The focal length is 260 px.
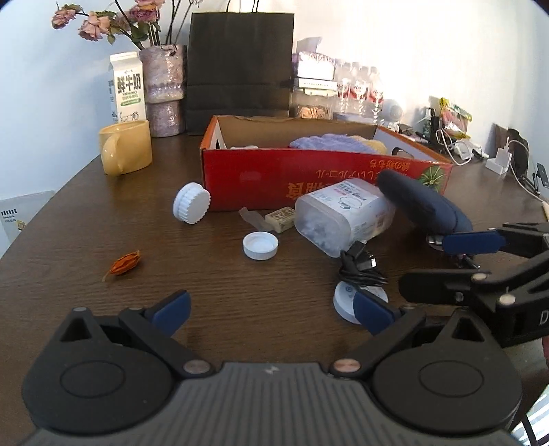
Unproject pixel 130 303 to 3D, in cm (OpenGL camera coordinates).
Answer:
(-10.7, -5.6, -16.6)

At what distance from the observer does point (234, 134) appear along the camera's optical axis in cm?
44.2

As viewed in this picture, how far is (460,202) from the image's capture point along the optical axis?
1.177 feet

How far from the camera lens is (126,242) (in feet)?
0.742

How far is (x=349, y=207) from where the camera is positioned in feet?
0.698

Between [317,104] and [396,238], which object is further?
[317,104]

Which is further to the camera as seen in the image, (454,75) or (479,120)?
(479,120)

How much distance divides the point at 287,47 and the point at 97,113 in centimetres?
58.1

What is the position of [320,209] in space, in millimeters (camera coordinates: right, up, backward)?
(40, 17, -214)

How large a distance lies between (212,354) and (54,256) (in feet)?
0.677

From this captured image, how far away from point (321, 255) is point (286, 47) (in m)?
0.540

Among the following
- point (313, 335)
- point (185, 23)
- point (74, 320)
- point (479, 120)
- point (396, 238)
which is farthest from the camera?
point (479, 120)

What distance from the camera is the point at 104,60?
50.3cm

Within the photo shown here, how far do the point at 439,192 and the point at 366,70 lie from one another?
1.834 feet

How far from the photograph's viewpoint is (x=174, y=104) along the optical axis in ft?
1.809

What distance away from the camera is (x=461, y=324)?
0.075 metres

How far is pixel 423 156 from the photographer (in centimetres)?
34.6

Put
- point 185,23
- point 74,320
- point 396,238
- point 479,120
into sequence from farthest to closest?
point 479,120, point 185,23, point 396,238, point 74,320

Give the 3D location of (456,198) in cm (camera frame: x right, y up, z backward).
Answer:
(33.0, 5.6, -37.4)

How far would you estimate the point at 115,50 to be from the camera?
49.6 centimetres

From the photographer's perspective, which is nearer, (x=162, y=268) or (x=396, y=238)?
(x=162, y=268)

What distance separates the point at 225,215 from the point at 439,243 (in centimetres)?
22.1

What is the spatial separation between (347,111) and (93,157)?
80.8 centimetres
